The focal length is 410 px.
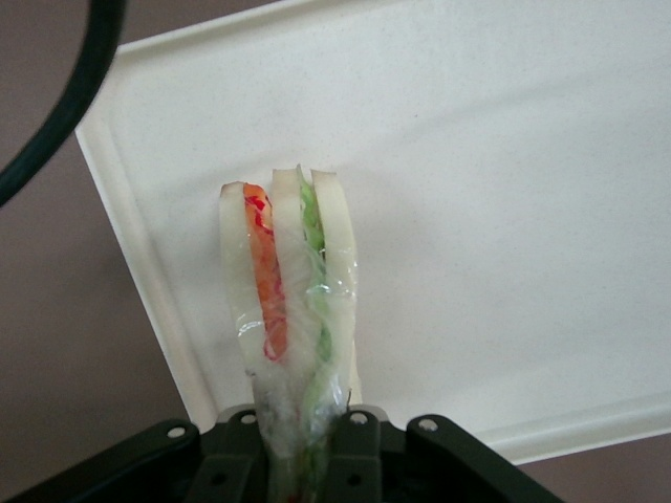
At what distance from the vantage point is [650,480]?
0.258m

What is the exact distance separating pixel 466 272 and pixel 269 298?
0.386 feet

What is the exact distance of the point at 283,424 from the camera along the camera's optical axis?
122 millimetres

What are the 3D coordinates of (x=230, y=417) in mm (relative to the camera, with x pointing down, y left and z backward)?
(46, 31, -117)

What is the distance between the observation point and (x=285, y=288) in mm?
147

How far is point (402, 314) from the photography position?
224 mm

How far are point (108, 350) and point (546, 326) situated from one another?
249 millimetres

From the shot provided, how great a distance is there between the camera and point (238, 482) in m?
0.086

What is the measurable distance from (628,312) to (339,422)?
196mm

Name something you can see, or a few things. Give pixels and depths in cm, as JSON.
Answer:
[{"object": "tray floor", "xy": [502, 211], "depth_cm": 21.0}]

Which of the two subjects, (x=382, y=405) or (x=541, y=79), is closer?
(x=541, y=79)

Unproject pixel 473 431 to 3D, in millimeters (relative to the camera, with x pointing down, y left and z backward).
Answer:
(105, -81, -244)

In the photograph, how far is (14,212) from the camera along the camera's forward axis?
0.210 m

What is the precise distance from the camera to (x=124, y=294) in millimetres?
223

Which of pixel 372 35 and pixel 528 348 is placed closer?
pixel 372 35

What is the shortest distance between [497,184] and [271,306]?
5.24 inches

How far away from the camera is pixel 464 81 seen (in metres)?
0.193
